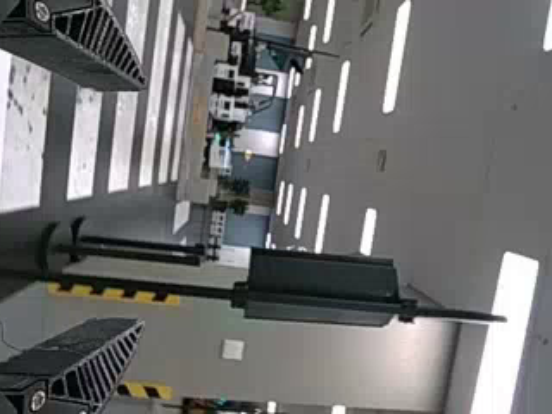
How far off is pixel column 228, row 388 from whoever took this picture?
A: 2.3 m
B: 7.4 m
C: 4.1 m
Answer:
A
Which object lies further away from the lens, pixel column 420, row 149 or pixel column 390, row 361?
A: pixel column 390, row 361
B: pixel column 420, row 149
Answer:
B
What's the z-distance of pixel column 209, row 311 from the camera?
A: 7.2 m
B: 2.3 m
C: 1.3 m
D: 4.0 m
Answer:
B
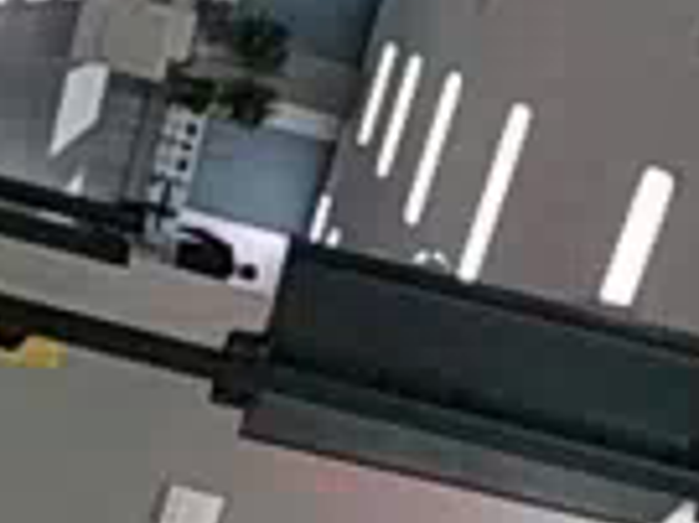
How far off is pixel column 90, row 453 from whoever took this picture?
A: 1.6 m
B: 2.3 m
Answer:
B
Which object lies further away from the lens, pixel column 608, row 328 or pixel column 302, row 458?
A: pixel column 302, row 458
B: pixel column 608, row 328
Answer:
A
What's the z-distance of pixel column 339, row 328 from the camera?
A: 1.7 m
B: 3.9 m
C: 2.6 m
Answer:
A
